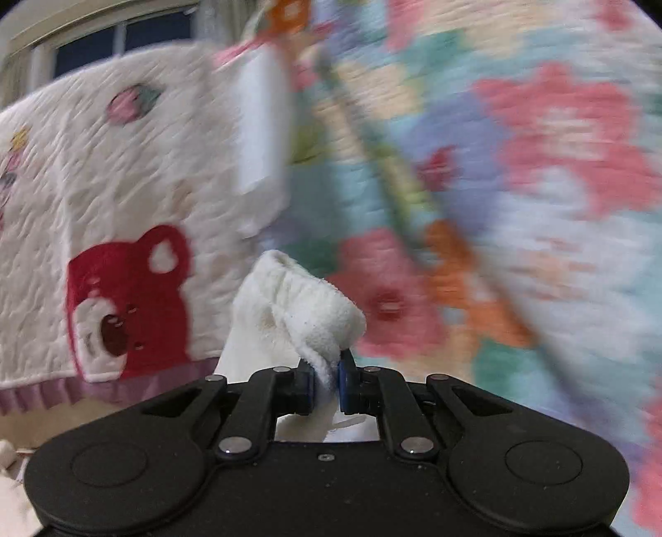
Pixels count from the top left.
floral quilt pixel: <516, 186>
